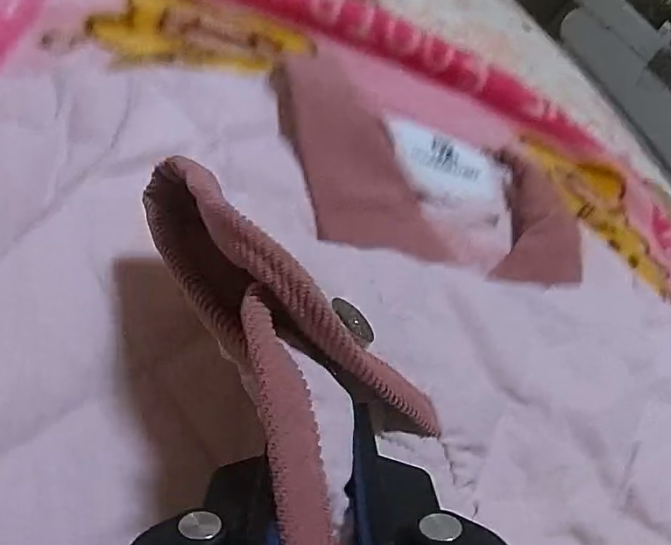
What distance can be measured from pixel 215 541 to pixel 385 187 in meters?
0.215

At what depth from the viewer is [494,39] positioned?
843 millimetres

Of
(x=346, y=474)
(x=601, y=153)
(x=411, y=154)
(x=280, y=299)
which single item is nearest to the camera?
(x=346, y=474)

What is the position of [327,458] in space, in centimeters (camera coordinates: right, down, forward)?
(-0.1, 3.6, 10.0)

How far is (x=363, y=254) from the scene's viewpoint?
0.212 metres

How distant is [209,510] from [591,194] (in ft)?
1.875

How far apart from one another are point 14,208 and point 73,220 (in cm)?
2.3

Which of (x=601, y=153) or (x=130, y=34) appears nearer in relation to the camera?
(x=130, y=34)

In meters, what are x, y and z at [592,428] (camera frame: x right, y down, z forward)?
(0.105, 0.062, 0.195)

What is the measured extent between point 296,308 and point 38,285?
9.0 centimetres

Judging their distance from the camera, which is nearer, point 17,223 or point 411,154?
point 17,223

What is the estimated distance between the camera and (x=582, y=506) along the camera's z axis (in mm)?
169

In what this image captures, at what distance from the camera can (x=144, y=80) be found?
0.242 meters

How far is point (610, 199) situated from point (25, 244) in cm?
60.1

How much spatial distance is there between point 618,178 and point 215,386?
58.9 cm

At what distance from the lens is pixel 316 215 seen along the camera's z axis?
0.242 metres

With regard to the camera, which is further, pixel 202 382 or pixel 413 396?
pixel 202 382

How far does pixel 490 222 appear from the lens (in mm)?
335

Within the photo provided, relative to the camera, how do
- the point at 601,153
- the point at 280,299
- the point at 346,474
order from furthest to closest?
the point at 601,153
the point at 280,299
the point at 346,474

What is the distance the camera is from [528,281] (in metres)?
0.296

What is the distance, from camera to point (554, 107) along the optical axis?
557mm

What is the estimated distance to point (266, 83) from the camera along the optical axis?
0.922ft

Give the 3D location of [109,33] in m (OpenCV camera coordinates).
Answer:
(-0.150, -0.163, 0.317)
